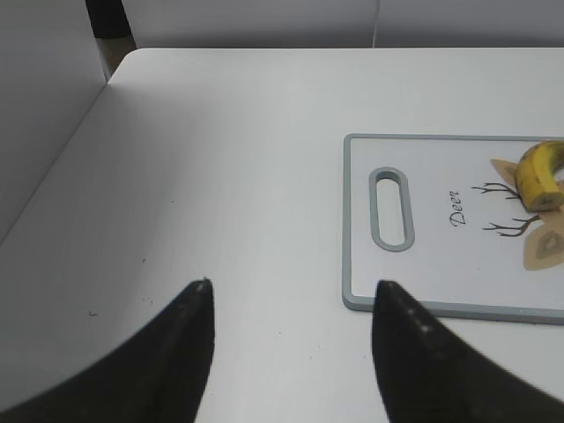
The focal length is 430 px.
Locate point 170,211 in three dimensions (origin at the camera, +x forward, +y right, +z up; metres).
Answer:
(0.470, -0.124, -0.014)

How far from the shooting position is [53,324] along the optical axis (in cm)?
38.9

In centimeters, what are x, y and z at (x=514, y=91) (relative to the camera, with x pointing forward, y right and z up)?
(56.4, 29.7, 13.8)

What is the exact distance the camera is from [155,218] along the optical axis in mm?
465

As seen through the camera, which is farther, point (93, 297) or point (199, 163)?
point (199, 163)

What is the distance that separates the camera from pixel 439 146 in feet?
1.644

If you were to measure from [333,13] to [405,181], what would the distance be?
0.347 metres

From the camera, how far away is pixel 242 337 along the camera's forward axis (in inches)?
14.44

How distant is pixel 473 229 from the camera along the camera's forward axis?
420 mm

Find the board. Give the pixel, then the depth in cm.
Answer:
(441, 256), 40.3 cm

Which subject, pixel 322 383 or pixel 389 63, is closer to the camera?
pixel 322 383

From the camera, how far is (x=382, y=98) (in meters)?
0.577

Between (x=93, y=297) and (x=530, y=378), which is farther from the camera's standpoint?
(x=93, y=297)

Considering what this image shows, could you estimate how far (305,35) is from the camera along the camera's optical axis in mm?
710

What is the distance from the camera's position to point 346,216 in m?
0.444

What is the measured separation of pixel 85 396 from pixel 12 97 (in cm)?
49.0

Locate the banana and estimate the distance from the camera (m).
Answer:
(538, 174), 0.420 m

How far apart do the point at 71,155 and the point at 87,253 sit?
166 millimetres

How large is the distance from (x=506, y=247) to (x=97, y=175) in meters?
0.449
